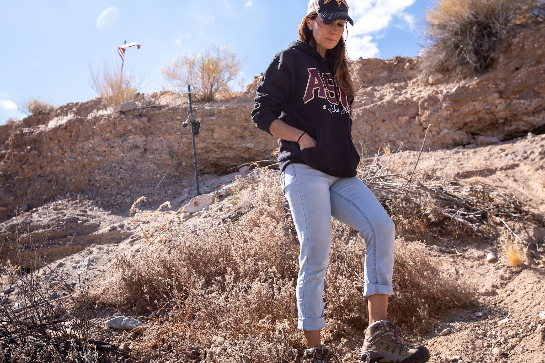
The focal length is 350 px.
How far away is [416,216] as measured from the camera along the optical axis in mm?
3532

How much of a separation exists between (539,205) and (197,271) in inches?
129

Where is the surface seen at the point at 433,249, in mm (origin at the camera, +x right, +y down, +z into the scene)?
(1454, 616, 3243)

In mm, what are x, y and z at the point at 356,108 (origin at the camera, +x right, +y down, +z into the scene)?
(1719, -1517, 7266)

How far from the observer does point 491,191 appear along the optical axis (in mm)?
3679

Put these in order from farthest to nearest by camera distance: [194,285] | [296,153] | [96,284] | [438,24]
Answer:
[438,24] → [96,284] → [194,285] → [296,153]

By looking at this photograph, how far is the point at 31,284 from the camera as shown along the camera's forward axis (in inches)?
76.1

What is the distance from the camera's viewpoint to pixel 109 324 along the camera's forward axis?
2.43m

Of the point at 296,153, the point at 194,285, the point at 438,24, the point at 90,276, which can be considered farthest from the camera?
the point at 438,24

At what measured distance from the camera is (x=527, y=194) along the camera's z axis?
12.2ft

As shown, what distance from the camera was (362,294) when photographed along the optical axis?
226cm

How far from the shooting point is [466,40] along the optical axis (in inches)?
247

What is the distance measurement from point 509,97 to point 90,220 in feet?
24.9

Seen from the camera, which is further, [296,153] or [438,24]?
[438,24]

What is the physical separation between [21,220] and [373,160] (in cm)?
585

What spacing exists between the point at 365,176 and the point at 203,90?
715 centimetres

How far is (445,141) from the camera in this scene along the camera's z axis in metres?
6.09

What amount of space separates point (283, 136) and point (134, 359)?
5.15 ft

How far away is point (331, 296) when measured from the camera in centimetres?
229

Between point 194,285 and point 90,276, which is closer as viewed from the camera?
point 194,285

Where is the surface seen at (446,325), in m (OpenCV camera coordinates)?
(1.03, 0.85, 2.13)

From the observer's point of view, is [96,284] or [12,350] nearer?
[12,350]

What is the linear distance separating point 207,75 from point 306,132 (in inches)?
353
